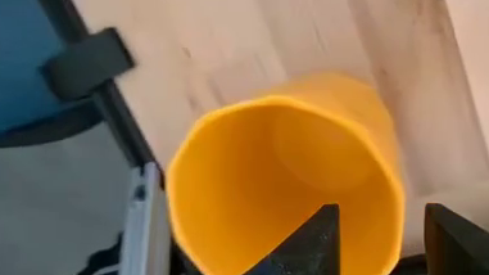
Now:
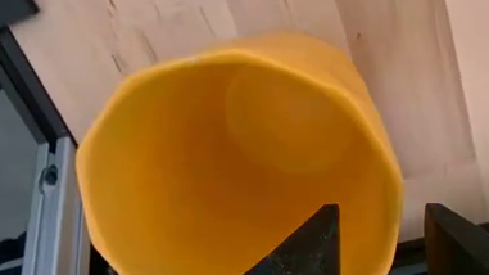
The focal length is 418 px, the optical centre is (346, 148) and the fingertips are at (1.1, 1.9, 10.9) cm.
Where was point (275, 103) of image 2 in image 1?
[311, 135]
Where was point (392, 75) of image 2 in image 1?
[413, 104]
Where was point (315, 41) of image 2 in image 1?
[346, 79]
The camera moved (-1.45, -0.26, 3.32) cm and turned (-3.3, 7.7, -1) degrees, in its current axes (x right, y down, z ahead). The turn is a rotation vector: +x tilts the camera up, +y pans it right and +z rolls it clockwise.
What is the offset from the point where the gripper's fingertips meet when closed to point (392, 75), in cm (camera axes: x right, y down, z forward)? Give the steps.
In image 1: (413, 104)
Lens distortion: small
Without the rotation = (413, 104) rotated by (3.3, -7.7, 1) degrees = (358, 81)
Shift in x = 358 - 392 = -34 px
Pixels from centre = 358 - 346 = 12 px
Depth = (focal length * move right - pixels from centre * move ahead) / shift = (418 * (-1.45) - 12 * 3.32) / (-34) = (-606.1 - 39.84) / (-34) = -645.94 / (-34) = 19.0 cm
Right of the camera = (x - centre x) * depth / focal length = (392 - 346) * 19.0 / 418 = 2.1 cm
Down from the camera = (y - centre y) * depth / focal length = (75 - 148) * 19.0 / 418 = -3.3 cm
From the fingertips = (right, down, depth) - fingertips = (2.1, -3.3, 19.0) - (1.1, 1.9, 10.9) = (1.0, -5.2, 8.1) cm
Between the fingers? no
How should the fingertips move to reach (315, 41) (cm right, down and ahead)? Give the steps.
In image 1: (346, 79)
Lens distortion: small
Without the rotation = (346, 79) rotated by (3.3, -7.7, 1) degrees = (291, 53)
Shift in x = 291 - 315 = -24 px
Pixels from centre = 291 - 346 = -55 px
Depth = (focal length * move right - pixels from centre * move ahead) / shift = (418 * (-1.45) - (-55) * 3.32) / (-24) = (-606.1 - (-182.6)) / (-24) = -423.5 / (-24) = 17.6 cm
Right of the camera = (x - centre x) * depth / focal length = (315 - 346) * 17.6 / 418 = -1.3 cm
Down from the camera = (y - centre y) * depth / focal length = (41 - 148) * 17.6 / 418 = -4.5 cm
From the fingertips = (right, down, depth) - fingertips = (-1.3, -4.5, 17.6) - (1.1, 1.9, 10.9) = (-2.4, -6.4, 6.7) cm
Between the fingers? no
